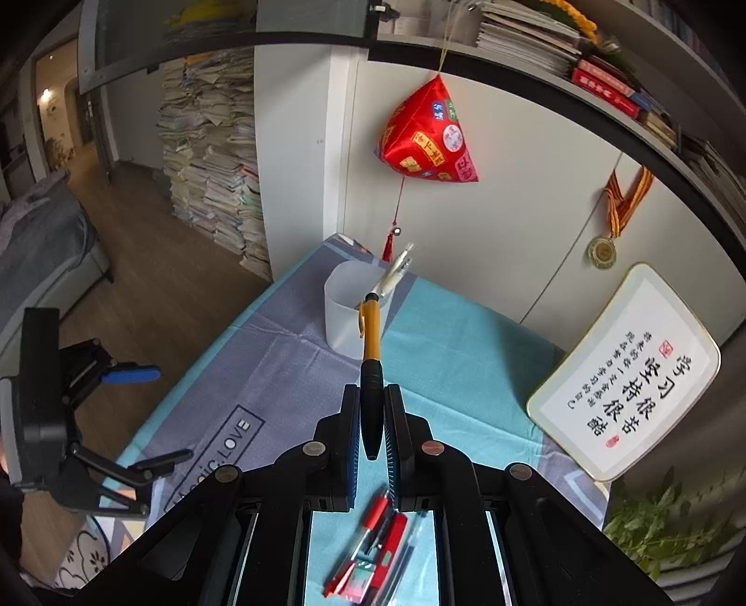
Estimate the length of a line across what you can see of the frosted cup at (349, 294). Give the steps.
True size: about 11.0 cm
Edges: (335, 351), (359, 261)
Size in pixels = sqrt((359 - 335)^2 + (351 - 261)^2) = 93 px
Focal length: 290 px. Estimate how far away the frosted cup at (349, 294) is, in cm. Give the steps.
Distance from the camera = focal length * true size / size in pixels = 290 * 11.0 / 93 = 34.3 cm
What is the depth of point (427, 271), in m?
0.697
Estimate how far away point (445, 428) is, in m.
0.303
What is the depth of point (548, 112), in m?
0.317
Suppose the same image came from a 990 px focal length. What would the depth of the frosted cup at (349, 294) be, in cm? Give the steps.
Distance from the camera = focal length * true size / size in pixels = 990 * 11.0 / 93 = 117.1 cm
